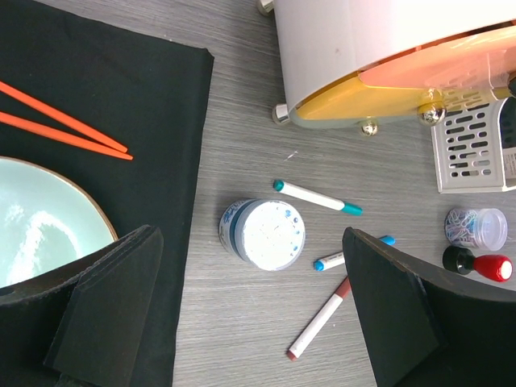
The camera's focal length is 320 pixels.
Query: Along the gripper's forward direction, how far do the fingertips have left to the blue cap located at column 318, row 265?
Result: 0.093 m
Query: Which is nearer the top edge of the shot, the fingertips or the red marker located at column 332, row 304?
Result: the fingertips
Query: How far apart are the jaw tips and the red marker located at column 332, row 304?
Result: 0.273 m
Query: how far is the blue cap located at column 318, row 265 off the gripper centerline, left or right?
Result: 0.074 m to the right
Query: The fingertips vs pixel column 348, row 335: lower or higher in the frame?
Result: higher
